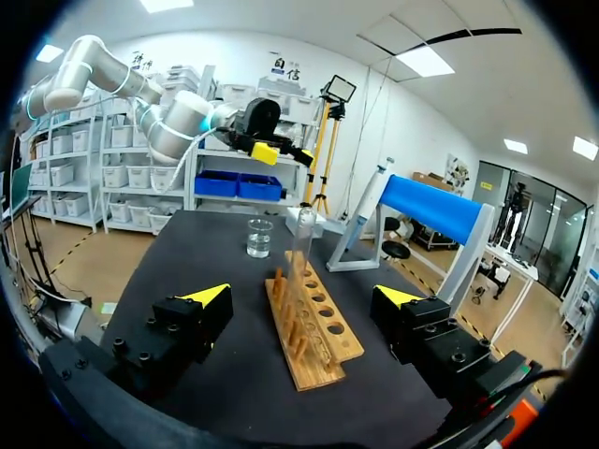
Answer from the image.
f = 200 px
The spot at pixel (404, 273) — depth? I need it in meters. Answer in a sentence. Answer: The camera sees the spot at pixel (404, 273) at a depth of 2.04 metres.
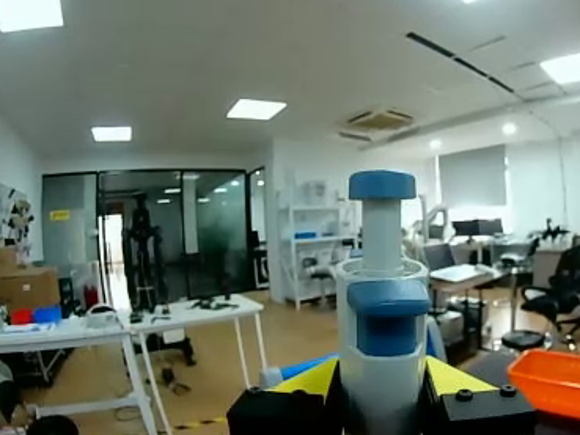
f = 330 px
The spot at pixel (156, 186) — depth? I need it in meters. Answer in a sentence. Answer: The camera sees the spot at pixel (156, 186) at a depth of 5.72 metres.
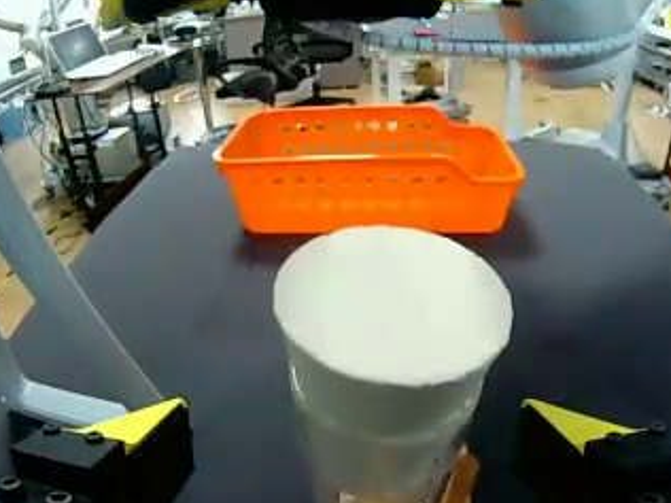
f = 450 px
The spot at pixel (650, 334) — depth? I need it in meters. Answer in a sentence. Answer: The camera sees the spot at pixel (650, 334) at a depth of 0.30 metres.
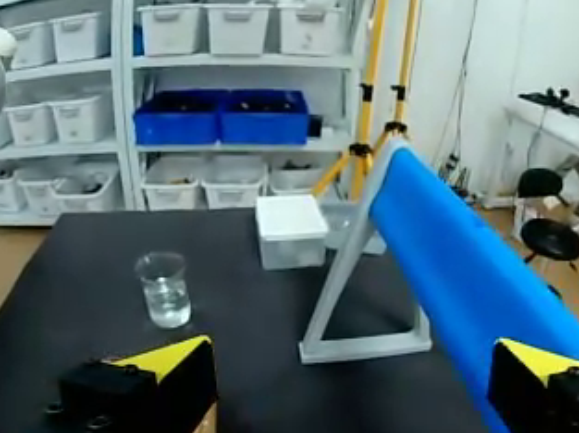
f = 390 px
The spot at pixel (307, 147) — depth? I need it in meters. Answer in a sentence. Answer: The camera sees the spot at pixel (307, 147) at a depth of 1.88 metres.
